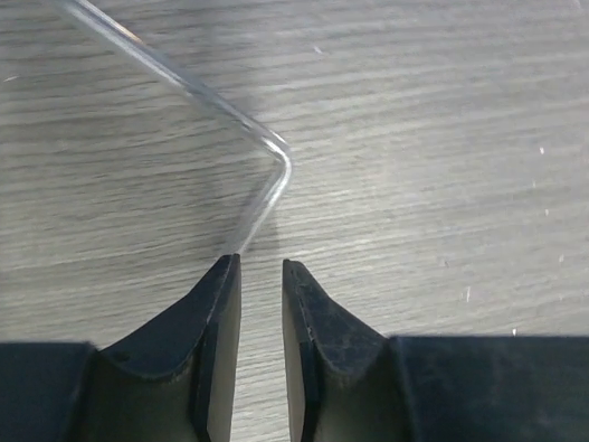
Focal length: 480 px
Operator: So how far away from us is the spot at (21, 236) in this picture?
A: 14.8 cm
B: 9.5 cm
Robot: A
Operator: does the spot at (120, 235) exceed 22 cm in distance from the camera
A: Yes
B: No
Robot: B
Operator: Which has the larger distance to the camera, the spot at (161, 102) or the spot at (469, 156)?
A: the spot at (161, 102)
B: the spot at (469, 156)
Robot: B
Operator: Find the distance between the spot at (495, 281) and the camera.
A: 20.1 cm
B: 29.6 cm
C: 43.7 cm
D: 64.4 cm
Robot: A
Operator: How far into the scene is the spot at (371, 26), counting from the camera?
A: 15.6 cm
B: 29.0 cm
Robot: A
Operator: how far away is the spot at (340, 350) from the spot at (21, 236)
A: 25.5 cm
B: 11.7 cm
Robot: B
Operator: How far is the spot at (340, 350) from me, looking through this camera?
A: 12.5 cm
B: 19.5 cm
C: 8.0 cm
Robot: C
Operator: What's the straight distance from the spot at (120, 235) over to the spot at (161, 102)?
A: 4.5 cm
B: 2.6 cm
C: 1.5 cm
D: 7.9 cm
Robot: A
